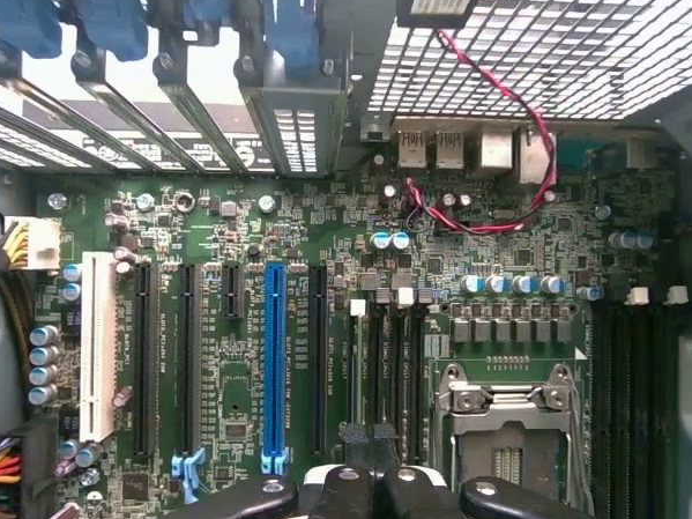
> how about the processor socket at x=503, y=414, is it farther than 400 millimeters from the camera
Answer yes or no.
No.
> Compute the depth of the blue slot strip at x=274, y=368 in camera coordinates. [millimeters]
About 218 millimeters.
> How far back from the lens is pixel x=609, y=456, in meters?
About 0.231 meters.
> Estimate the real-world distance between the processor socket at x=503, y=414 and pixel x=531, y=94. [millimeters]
About 148 millimeters.
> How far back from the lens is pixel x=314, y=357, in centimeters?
About 22.1 centimeters.
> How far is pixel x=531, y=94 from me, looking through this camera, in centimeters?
About 17.2 centimeters.
